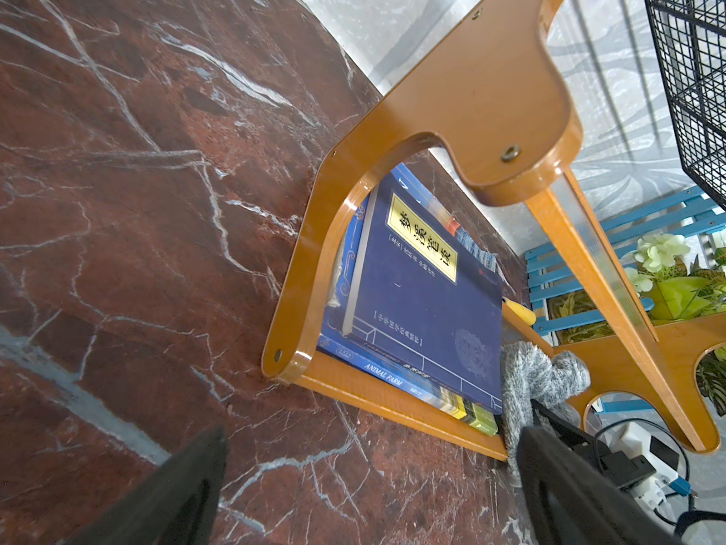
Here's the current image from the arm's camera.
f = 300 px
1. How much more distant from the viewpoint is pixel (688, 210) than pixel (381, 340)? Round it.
about 29 cm
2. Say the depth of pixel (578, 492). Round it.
about 7 cm
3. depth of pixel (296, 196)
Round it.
about 24 cm
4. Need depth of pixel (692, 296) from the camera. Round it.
about 45 cm
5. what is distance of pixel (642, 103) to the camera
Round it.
about 42 cm
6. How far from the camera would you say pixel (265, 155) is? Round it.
about 24 cm
